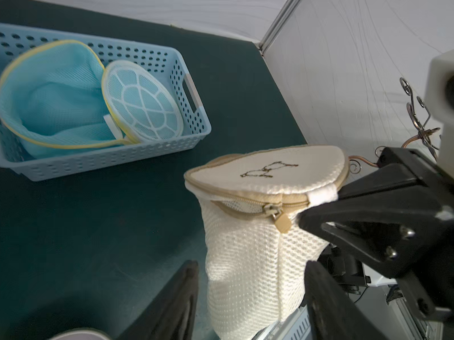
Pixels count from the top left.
range to the laundry bag at (252, 190) from gripper tips: 5 cm
